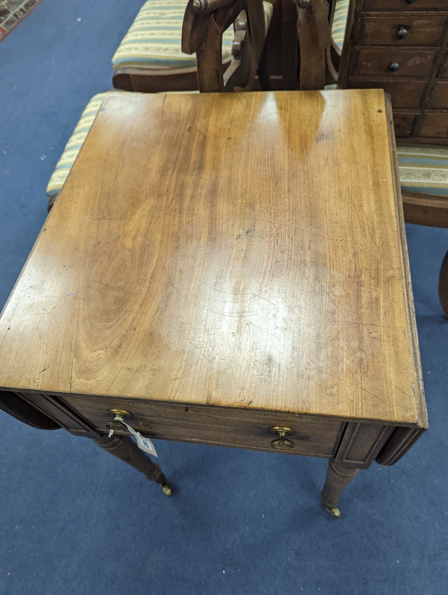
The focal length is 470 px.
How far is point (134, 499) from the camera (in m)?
1.076
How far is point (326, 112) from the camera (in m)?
0.773
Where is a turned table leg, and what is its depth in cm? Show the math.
Position in the image: (134, 458)
Edges: (98, 436), (172, 489)
Span in pixels = √((172 - 98)² + (489 - 436)²) = 91 px
Actual span ≈ 17.0 cm
Depth = focal length × actual span / span in pixels = 470 × 17.0 / 91 = 87.8 cm
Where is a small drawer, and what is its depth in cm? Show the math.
Position in the image: (214, 423)
Edges: (59, 397), (338, 438)
Span in pixels = √((338 - 59)² + (438 - 397)²) = 282 px
Actual span ≈ 38.9 cm
Depth = focal length × actual span / span in pixels = 470 × 38.9 / 282 = 64.8 cm
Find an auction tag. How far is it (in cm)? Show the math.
Position in the image: (140, 440)
Edges: (116, 417), (156, 455)
Span in pixels = √((156 - 116)² + (455 - 417)²) = 55 px
Actual span ≈ 8.1 cm
Depth = focal length × actual span / span in pixels = 470 × 8.1 / 55 = 69.2 cm
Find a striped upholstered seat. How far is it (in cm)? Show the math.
Position in the image: (75, 144)
Edges: (49, 197), (102, 93)
Span in pixels = √((102 - 49)² + (197 - 93)²) = 117 px
Actual span ≈ 28.9 cm
Depth = focal length × actual span / span in pixels = 470 × 28.9 / 117 = 116.1 cm
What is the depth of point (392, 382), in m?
0.525
